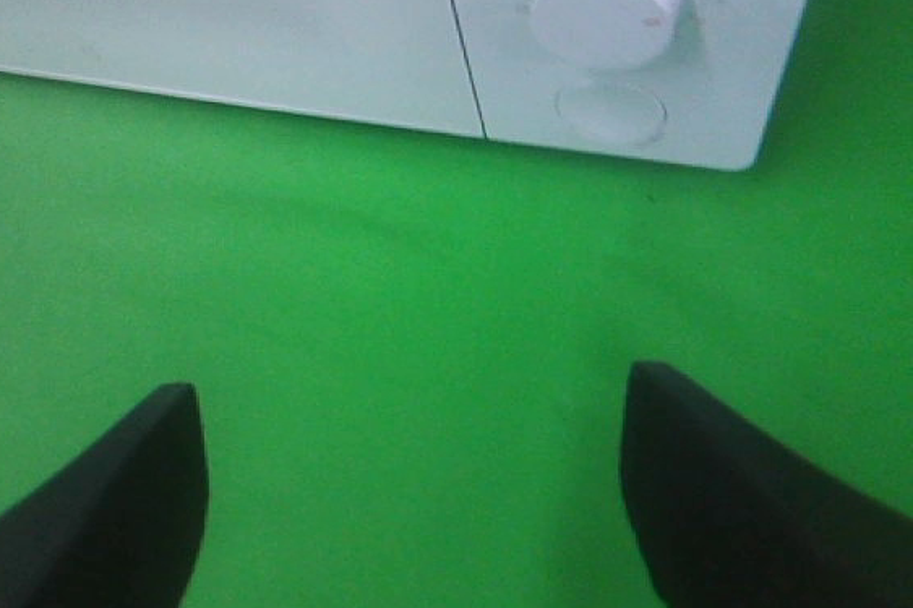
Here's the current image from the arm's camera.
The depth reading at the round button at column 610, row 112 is 0.258 m.
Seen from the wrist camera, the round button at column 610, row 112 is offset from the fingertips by 0.072 m to the right.
